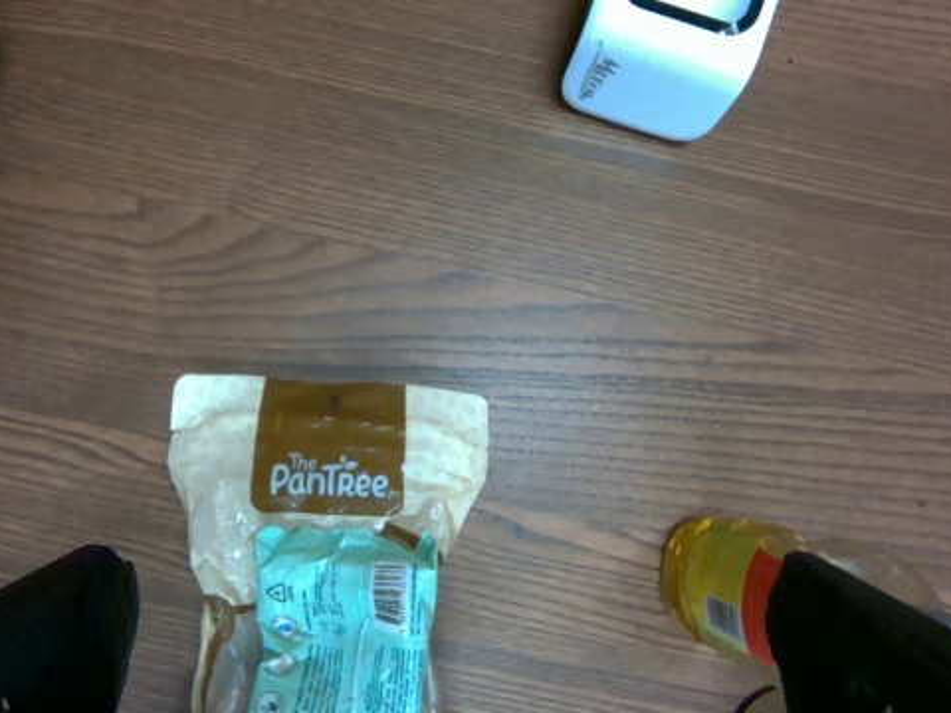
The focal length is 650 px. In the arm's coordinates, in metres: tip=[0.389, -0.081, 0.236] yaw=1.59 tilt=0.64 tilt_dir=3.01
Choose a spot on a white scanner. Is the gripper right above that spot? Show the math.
White scanner: pixel (664, 58)
Going straight down, the gripper lands at: (387, 508)
Gap right in the picture ~ 0.133 m
Gap up in the picture ~ 0.222 m
Picture right, in the arm's axes = (cos(yaw), sin(yaw)) = (cos(1.59), sin(1.59)) = (-0.019, 1.000)
Picture up, in the arm's axes = (-sin(yaw), cos(yaw)) = (-1.000, -0.019)
Move = gap right * picture right + gap up * picture up = 0.133 * (-0.019, 1.000) + 0.222 * (-1.000, -0.019) = (-0.225, 0.129) m
Goal = tip + move = (0.389, -0.081) + (-0.225, 0.129) = (0.164, 0.048) m
Length of the move = sqrt((-0.225)**2 + 0.129**2) = 0.259 m
Lined up (within 0.02 m)? 0.259 >= 0.02, so no
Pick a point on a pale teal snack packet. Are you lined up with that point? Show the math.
Pale teal snack packet: pixel (347, 585)
Going straight down, the gripper lands at: (387, 508)
Gap right in the picture ~ -0.017 m
Gap up in the picture ~ -0.032 m
Picture right, in the arm's axes = (cos(yaw), sin(yaw)) = (cos(1.59), sin(1.59)) = (-0.019, 1.000)
Picture up, in the arm's axes = (-sin(yaw), cos(yaw)) = (-1.000, -0.019)
Move = gap right * picture right + gap up * picture up = -0.017 * (-0.019, 1.000) + (-0.032) * (-1.000, -0.019) = (0.032, -0.016) m
Goal = tip + move = (0.389, -0.081) + (0.032, -0.016) = (0.421, -0.097) m
Length of the move = sqrt(0.032**2 + (-0.016)**2) = 0.036 m
Lined up (within 0.02 m)? 0.036 >= 0.02, so no
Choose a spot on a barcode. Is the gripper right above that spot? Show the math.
Barcode: pixel (391, 573)
Going straight down, the gripper lands at: (387, 508)
Gap right in the picture ~ 0.002 m
Gap up in the picture ~ -0.026 m
Picture right, in the arm's axes = (cos(yaw), sin(yaw)) = (cos(1.59), sin(1.59)) = (-0.019, 1.000)
Picture up, in the arm's axes = (-sin(yaw), cos(yaw)) = (-1.000, -0.019)
Move = gap right * picture right + gap up * picture up = 0.002 * (-0.019, 1.000) + (-0.026) * (-1.000, -0.019) = (0.026, 0.002) m
Goal = tip + move = (0.389, -0.081) + (0.026, 0.002) = (0.415, -0.079) m
Length of the move = sqrt(0.026**2 + 0.002**2) = 0.026 m
Lined up (within 0.02 m)? 0.026 >= 0.02, so no
